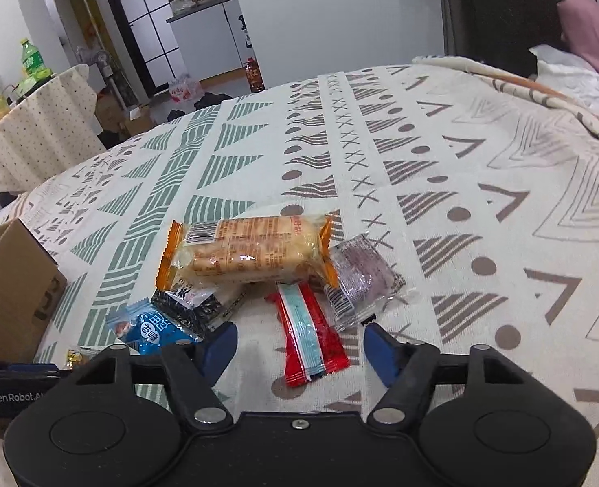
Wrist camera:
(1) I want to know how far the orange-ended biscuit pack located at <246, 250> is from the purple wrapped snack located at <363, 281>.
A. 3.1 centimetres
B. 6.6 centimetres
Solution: B
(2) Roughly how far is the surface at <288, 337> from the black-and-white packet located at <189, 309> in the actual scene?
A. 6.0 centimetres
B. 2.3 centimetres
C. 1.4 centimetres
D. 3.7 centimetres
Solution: A
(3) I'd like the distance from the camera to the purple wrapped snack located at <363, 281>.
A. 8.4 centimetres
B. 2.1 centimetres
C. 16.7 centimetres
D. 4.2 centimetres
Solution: C
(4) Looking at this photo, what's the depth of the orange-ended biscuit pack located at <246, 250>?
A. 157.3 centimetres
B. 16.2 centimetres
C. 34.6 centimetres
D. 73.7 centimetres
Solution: B
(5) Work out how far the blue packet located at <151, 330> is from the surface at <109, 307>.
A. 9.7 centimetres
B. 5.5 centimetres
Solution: A
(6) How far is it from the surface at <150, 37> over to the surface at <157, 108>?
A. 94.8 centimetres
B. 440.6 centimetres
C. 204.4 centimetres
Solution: A
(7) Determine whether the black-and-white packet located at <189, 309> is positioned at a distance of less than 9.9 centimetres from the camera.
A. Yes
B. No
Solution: B
